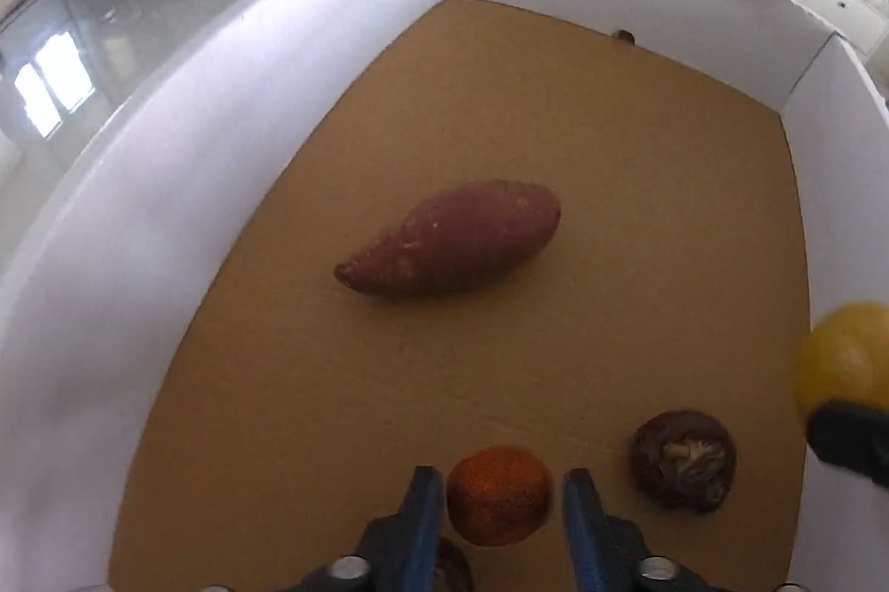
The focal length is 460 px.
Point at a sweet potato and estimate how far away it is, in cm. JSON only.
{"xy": [468, 235], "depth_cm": 16.2}
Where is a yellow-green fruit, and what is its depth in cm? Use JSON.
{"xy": [869, 356], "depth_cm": 9.0}
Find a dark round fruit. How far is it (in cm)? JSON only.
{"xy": [683, 453], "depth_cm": 14.8}
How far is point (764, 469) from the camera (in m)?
0.177
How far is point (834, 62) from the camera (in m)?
0.192
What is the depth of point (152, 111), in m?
0.099
